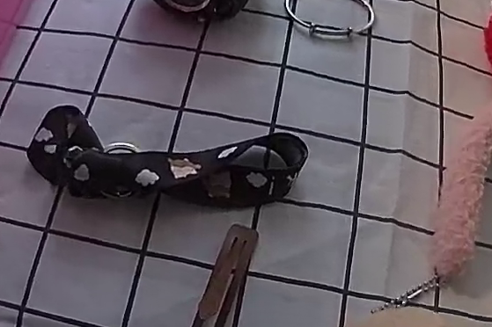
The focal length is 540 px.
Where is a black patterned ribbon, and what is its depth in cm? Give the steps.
Location: (240, 174)
Edges: (28, 145), (295, 178)
Size in pixels = √((295 − 28)² + (178 − 145)²) = 269 px
Real size ≈ 13.0 cm
Depth = focal length × real size / size in pixels = 540 × 13.0 / 269 = 26.1 cm
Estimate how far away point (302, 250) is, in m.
0.25
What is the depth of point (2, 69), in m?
0.28
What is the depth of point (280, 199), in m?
0.26
